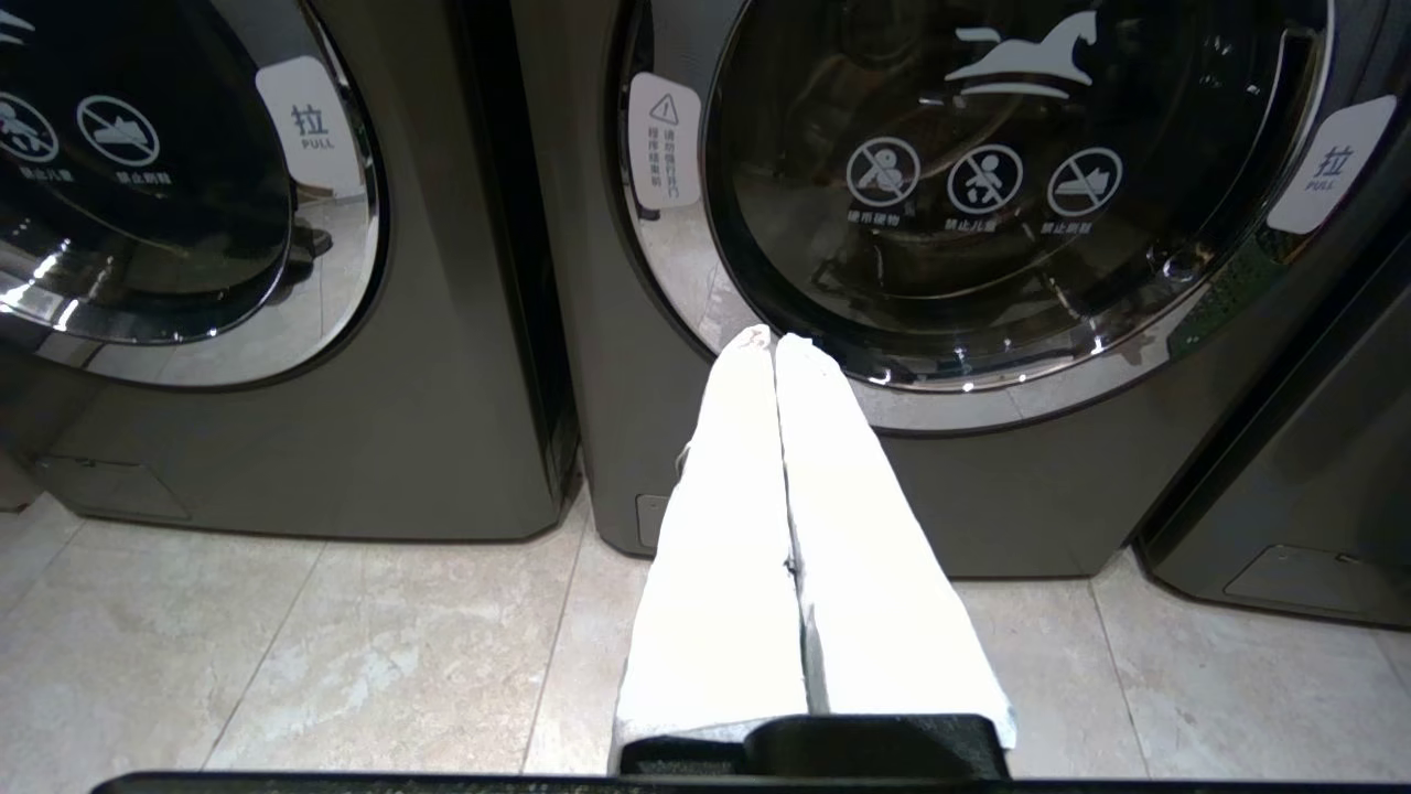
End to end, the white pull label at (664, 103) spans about 90 millimetres.
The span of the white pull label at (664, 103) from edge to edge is 50 millimetres.
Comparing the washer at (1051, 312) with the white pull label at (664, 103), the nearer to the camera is the white pull label.
